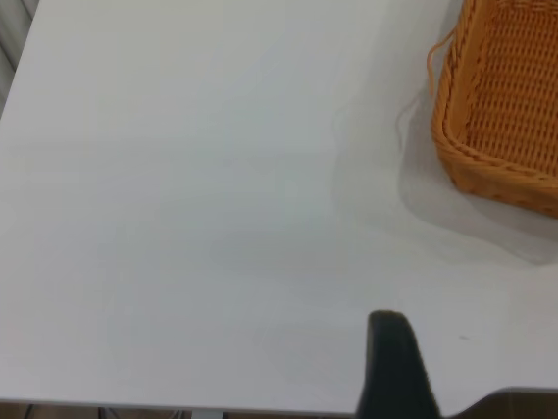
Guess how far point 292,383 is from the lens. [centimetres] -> It's roughly 43.8 centimetres from the lens.
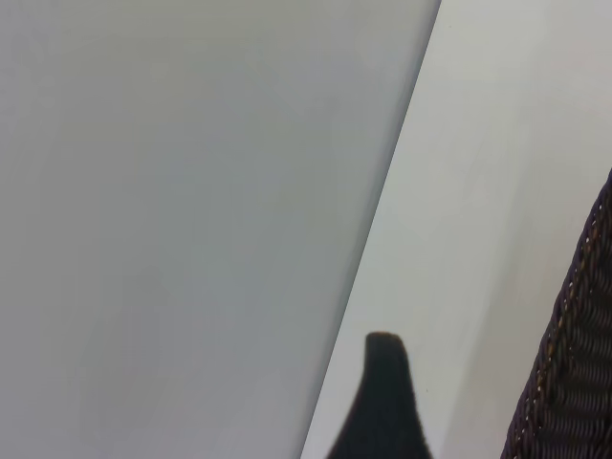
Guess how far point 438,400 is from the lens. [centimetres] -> It's roughly 53.5 centimetres from the lens.
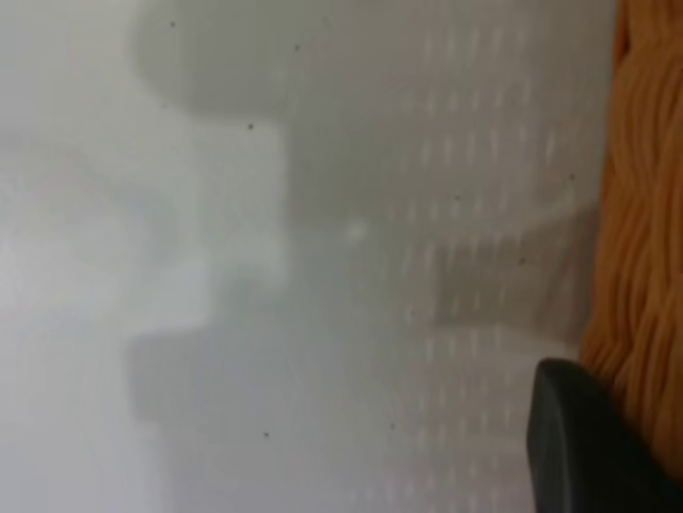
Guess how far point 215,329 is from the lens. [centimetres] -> It's roughly 16.0 centimetres from the lens.
